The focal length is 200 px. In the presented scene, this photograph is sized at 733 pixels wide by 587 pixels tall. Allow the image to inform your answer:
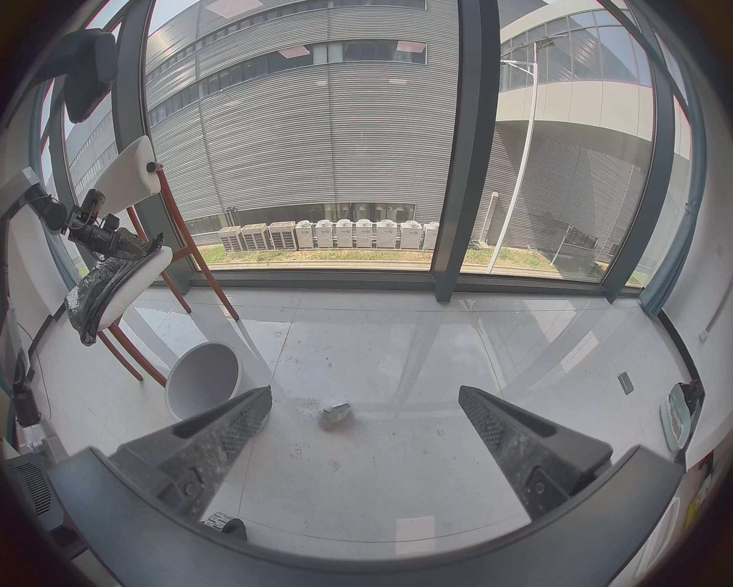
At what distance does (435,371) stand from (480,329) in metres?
0.306

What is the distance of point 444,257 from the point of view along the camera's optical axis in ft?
2.664

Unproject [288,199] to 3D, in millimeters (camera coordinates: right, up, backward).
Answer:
(-336, 414, -782)

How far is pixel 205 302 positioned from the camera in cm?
90.5

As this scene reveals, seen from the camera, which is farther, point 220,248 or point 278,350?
point 220,248

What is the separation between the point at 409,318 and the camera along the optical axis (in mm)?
829

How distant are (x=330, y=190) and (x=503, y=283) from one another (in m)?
0.981

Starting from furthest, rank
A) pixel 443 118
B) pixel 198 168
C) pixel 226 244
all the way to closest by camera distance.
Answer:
pixel 226 244 > pixel 198 168 > pixel 443 118

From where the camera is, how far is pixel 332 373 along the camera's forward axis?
2.111 ft

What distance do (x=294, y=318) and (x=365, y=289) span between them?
36.0cm

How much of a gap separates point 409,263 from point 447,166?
0.470 meters

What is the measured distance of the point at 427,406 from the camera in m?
0.555

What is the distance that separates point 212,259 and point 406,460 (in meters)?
1.326

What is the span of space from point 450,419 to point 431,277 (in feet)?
2.111

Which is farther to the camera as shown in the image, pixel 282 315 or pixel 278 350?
pixel 282 315

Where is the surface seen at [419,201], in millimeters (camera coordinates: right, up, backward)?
(228, 389, -771)

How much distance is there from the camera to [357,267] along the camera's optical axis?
39.06 inches

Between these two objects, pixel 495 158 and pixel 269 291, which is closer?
pixel 495 158

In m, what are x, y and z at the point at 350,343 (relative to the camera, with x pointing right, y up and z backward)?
(-0.057, -0.183, -0.737)

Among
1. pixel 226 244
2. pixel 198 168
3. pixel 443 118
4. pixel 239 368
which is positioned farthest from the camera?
pixel 226 244

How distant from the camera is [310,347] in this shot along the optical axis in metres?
0.721

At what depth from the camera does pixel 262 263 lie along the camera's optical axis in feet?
3.268

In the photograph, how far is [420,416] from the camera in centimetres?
53.1
